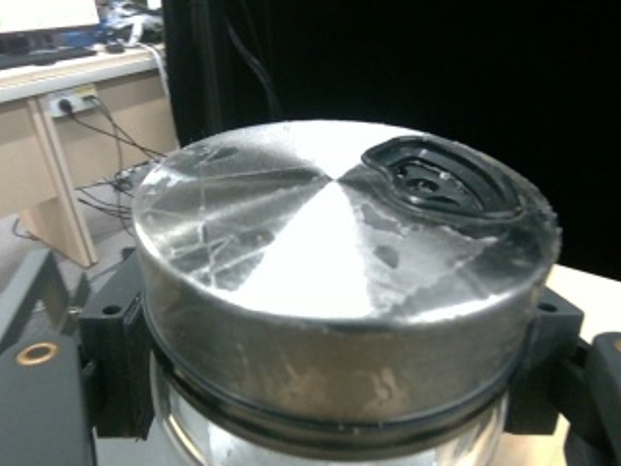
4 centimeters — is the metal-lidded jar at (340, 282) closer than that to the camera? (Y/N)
N
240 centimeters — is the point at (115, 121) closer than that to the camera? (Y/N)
Y
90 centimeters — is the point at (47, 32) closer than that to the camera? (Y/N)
N
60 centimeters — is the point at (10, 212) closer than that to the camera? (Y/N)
N
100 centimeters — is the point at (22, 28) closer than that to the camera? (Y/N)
N
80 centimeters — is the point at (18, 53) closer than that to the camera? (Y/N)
N
